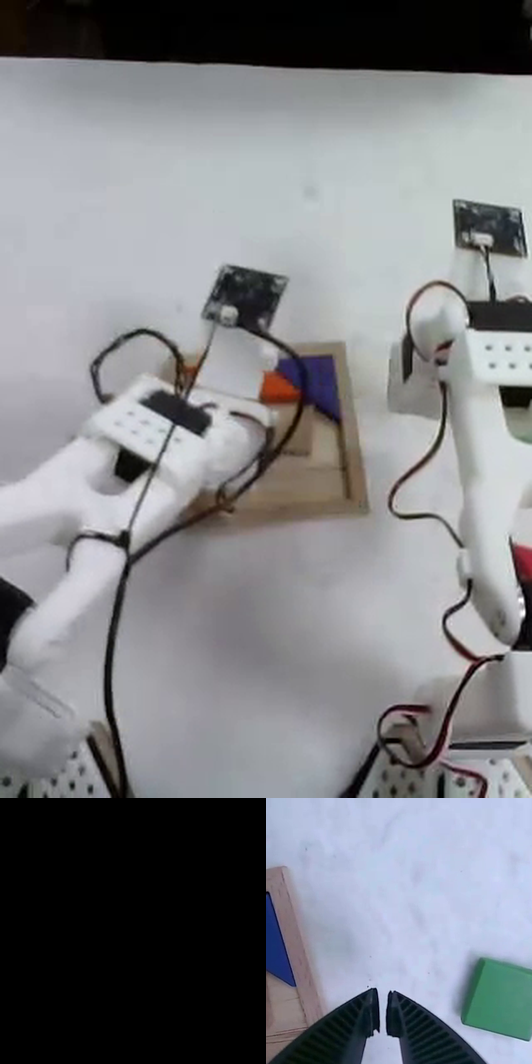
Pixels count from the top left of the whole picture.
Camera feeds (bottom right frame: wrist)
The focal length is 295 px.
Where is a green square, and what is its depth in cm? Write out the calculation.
Pixel: (506, 998)
Edge pixels: (497, 1033), (515, 965)
Span in the image = √((515 − 497)² + (1033 − 965)²) = 70 px
Real span ≈ 3.6 cm
Depth = focal length × real span ÷ span in the image = 295 × 3.6 ÷ 70 = 15.2 cm
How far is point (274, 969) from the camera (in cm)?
15.0
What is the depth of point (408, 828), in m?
0.14
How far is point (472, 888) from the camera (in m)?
0.14
